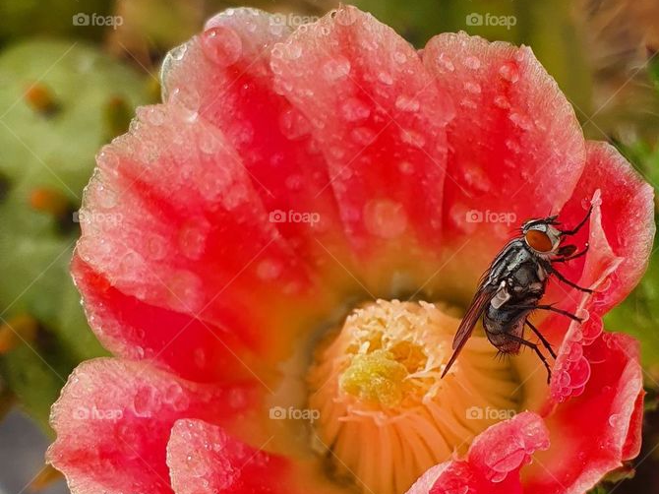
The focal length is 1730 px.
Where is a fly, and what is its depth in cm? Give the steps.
Location: (521, 289)
Opposite edges: (442, 377), (590, 206)
Size in pixels = sqrt((590 - 442)^2 + (377 - 206)^2) = 226 px
True size: about 1.3 cm
Depth = focal length * true size / size in pixels = 1730 * 1.3 / 226 = 10.0 cm
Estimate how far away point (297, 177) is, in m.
0.10
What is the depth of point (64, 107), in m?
0.12
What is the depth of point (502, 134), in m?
0.10
